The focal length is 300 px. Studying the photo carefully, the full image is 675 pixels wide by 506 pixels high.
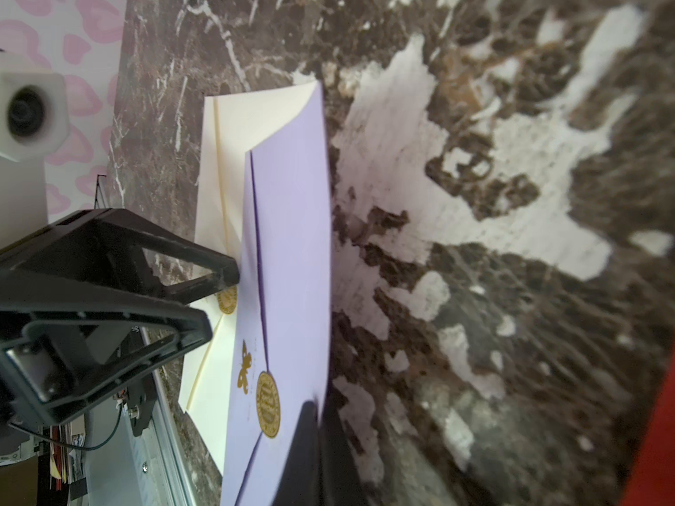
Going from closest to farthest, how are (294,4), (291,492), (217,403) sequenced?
(291,492)
(294,4)
(217,403)

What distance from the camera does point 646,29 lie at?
6.6cm

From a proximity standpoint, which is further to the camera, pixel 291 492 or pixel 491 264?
pixel 491 264

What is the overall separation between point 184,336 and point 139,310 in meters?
0.02

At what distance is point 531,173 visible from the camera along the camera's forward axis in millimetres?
79

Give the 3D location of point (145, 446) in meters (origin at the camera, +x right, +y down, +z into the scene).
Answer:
(-0.200, 0.187, 0.296)

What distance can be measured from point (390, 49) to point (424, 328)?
9.0 centimetres

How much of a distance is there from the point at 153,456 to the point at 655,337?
37.2 centimetres

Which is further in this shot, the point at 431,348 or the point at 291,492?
the point at 431,348

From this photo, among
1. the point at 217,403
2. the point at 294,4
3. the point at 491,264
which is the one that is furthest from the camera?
the point at 217,403

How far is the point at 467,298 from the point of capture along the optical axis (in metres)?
0.09

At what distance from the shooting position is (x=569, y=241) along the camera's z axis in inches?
2.94

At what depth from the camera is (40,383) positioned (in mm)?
103

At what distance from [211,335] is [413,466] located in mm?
88

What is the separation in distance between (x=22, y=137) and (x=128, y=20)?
38.9cm

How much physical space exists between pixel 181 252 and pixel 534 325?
0.15 m

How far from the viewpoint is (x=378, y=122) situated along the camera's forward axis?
10.9 cm

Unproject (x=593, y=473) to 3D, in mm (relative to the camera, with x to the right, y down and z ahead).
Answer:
(58, 47, 72)

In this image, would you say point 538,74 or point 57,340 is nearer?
point 538,74

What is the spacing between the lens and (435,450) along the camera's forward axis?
96 millimetres

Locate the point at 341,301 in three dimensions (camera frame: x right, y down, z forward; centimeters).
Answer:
(0.1, 1.8, 12.2)

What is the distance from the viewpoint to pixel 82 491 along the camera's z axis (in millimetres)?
552

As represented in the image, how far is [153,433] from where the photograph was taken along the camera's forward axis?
0.941 ft
